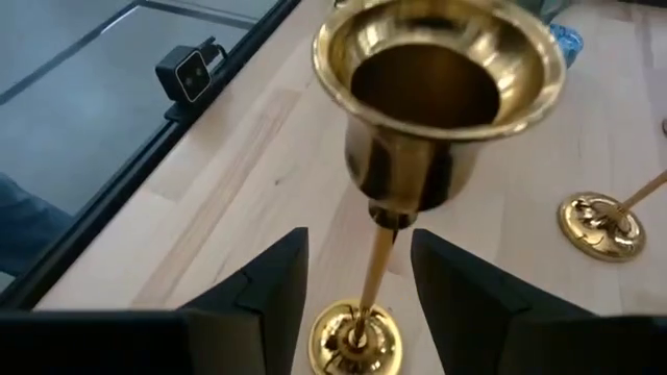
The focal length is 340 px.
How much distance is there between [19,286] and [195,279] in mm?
138

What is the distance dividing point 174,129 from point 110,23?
2250 millimetres

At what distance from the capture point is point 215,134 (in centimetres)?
36.4

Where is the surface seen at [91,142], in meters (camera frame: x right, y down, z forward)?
(-1.079, -0.193, 1.506)

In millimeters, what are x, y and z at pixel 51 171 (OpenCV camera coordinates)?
(-1183, -58, 1417)

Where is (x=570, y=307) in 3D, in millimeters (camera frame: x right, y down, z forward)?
(43, 22, 61)

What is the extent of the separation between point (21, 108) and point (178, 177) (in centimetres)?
190.8

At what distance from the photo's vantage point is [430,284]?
9.0 cm

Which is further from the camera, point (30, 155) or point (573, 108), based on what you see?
point (30, 155)

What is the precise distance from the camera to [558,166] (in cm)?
33.6

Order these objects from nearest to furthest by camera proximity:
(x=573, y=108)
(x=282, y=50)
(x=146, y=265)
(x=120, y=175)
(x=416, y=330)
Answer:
(x=416, y=330), (x=146, y=265), (x=120, y=175), (x=573, y=108), (x=282, y=50)

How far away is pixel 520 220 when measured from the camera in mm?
302

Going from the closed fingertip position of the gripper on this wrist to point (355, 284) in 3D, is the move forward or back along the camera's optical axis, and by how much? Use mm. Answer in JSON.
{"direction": "forward", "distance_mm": 161}

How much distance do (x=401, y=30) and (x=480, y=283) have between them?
2.27 inches

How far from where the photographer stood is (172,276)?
0.275 metres

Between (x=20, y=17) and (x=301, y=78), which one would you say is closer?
(x=301, y=78)

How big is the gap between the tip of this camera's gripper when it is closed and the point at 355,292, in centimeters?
17.1

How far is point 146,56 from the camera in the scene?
1850mm

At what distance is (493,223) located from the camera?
0.986 feet

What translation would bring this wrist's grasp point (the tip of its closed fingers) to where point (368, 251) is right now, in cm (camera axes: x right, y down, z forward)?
(2.0, 3.7, 17.7)

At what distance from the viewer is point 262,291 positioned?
0.216ft

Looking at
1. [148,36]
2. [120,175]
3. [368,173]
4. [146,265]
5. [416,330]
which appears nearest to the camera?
[368,173]

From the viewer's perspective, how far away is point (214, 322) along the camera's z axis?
1.62 inches

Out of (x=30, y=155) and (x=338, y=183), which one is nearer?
(x=338, y=183)

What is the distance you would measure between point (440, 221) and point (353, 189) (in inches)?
3.29

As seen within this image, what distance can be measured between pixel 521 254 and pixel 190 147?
13.03 inches

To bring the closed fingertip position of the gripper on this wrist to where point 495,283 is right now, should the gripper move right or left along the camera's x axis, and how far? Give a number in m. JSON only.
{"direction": "right", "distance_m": 0.023}
